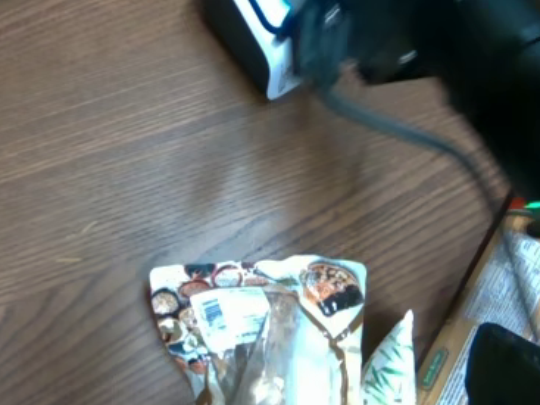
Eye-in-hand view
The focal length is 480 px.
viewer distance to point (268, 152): 39.6 cm
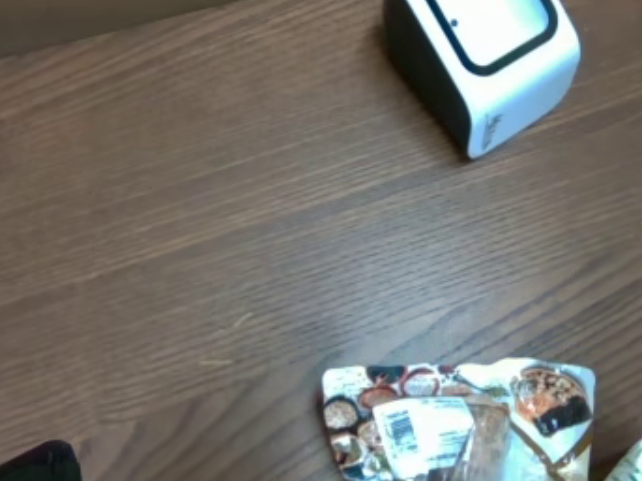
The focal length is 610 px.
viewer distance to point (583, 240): 38.1 cm
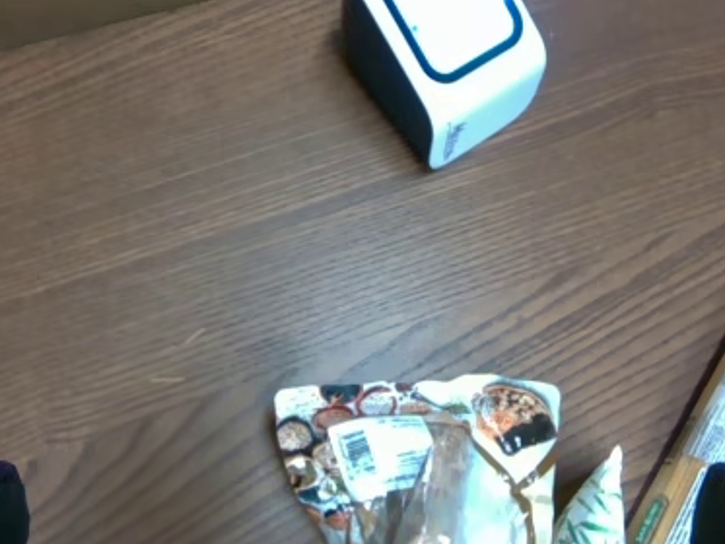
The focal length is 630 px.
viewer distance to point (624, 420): 37.6 cm
